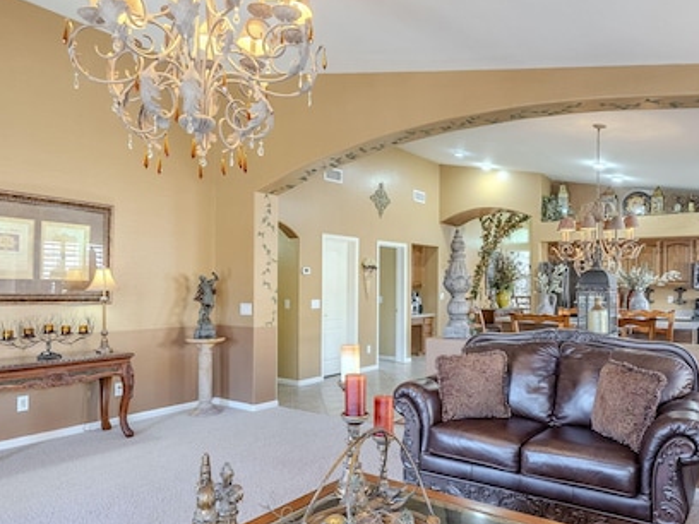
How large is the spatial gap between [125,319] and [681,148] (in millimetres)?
6065

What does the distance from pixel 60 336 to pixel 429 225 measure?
20.6 ft

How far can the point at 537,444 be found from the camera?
2.71 meters

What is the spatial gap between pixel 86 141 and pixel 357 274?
4128mm

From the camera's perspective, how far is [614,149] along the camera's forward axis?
20.5 ft

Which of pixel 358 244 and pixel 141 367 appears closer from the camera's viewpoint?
pixel 141 367

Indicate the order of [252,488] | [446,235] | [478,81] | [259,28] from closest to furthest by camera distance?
[259,28] → [252,488] → [478,81] → [446,235]

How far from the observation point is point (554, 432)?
9.47 feet

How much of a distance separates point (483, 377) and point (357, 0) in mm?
2496

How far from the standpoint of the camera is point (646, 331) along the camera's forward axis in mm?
5598

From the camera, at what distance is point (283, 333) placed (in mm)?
7214

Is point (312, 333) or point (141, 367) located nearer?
point (141, 367)

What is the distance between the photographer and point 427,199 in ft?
30.7

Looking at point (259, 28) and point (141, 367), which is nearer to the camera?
point (259, 28)

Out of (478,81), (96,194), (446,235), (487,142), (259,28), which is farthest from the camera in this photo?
(446,235)

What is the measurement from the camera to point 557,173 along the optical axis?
8.85 metres

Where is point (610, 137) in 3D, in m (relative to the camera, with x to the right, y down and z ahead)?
(2.90, -1.37, 5.73)

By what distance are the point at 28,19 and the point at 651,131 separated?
5726mm

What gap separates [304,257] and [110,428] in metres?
3.15

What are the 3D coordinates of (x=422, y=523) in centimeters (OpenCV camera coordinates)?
(25, 89, 174)

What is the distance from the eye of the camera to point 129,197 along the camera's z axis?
207 inches

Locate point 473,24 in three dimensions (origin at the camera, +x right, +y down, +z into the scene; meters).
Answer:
(0.80, -1.50, 3.38)

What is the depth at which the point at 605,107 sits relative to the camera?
12.7 feet
